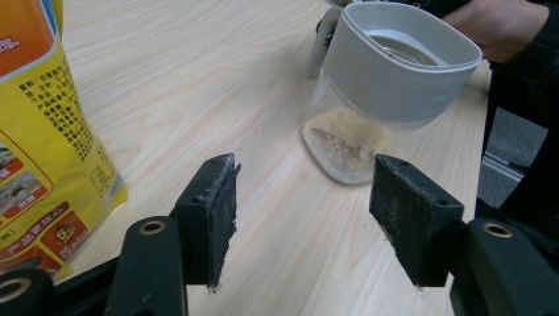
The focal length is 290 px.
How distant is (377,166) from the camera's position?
0.10 m

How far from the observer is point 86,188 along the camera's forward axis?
13.2 cm

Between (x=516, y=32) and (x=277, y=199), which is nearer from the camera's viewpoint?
(x=277, y=199)

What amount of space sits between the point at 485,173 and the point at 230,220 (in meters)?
1.43

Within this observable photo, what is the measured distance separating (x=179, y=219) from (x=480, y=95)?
0.40 m

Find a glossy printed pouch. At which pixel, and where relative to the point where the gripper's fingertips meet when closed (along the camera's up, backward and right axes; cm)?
(38, 132), offset (1.7, 1.0, -9.7)

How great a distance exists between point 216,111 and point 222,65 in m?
0.07

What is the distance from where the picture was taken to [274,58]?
0.31 meters

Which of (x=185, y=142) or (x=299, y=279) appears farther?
(x=185, y=142)

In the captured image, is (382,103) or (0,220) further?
(382,103)

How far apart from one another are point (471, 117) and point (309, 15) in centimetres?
24.7

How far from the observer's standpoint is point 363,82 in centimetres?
16.8

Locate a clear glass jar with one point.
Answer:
(347,141)

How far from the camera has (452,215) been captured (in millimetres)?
70

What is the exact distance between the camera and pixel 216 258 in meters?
0.08

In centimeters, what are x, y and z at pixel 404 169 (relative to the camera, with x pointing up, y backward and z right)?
(-0.4, -9.1, 3.9)

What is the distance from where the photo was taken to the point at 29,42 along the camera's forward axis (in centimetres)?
9.7

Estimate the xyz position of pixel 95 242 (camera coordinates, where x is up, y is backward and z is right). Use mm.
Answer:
(-48, -160, -104)

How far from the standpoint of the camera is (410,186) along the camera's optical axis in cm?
8.1

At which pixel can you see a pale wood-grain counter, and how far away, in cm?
(216, 86), 26.6 cm
